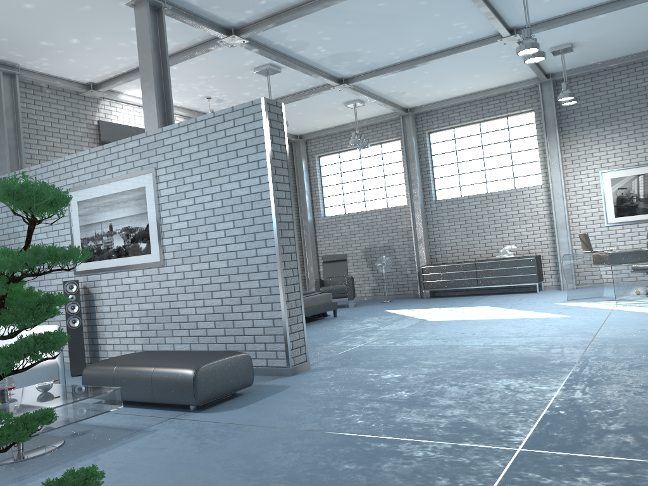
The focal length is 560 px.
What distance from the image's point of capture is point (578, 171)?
1039 cm

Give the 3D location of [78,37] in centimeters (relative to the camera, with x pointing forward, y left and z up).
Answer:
(688, 300, 252)

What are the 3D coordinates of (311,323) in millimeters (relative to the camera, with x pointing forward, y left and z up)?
(8999, 208, -1294)

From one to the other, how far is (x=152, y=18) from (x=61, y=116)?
124 inches

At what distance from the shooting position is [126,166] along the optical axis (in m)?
6.02

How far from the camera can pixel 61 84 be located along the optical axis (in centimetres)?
810

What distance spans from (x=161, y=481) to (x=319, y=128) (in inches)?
427

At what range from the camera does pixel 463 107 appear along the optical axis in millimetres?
11480

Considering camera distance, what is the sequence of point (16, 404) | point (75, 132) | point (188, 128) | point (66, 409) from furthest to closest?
point (75, 132) → point (188, 128) → point (66, 409) → point (16, 404)

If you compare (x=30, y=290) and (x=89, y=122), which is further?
(x=89, y=122)

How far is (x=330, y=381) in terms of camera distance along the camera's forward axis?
4.57m

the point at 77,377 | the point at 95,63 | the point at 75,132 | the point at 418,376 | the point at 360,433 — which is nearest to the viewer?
the point at 360,433

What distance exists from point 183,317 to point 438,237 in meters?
7.33

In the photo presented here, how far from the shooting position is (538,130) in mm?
10734

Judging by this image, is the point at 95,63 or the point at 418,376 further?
the point at 95,63

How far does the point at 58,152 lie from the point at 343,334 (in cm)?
494

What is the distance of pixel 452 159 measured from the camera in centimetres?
1183

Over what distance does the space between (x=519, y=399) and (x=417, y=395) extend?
68cm

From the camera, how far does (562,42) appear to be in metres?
8.76

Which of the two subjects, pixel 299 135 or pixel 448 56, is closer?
pixel 448 56

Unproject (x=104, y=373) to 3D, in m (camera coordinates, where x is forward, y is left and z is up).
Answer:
(4.44, 1.73, -1.03)

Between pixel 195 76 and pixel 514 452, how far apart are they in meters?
7.55

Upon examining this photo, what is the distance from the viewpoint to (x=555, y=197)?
10.4m
